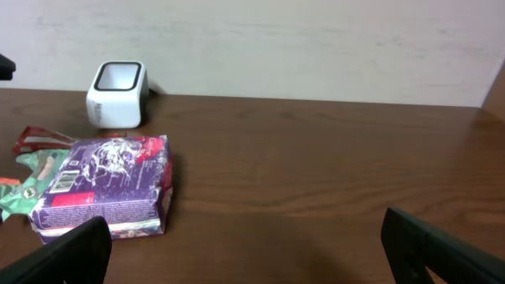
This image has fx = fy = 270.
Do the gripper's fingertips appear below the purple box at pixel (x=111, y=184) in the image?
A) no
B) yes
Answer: B)
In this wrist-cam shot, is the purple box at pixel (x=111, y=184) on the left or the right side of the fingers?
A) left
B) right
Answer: A)
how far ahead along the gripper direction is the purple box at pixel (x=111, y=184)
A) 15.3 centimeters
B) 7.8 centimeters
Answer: A)
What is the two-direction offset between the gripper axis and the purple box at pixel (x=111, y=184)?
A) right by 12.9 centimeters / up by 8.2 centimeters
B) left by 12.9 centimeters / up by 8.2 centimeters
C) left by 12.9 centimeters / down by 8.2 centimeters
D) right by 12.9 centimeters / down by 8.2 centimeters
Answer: C)
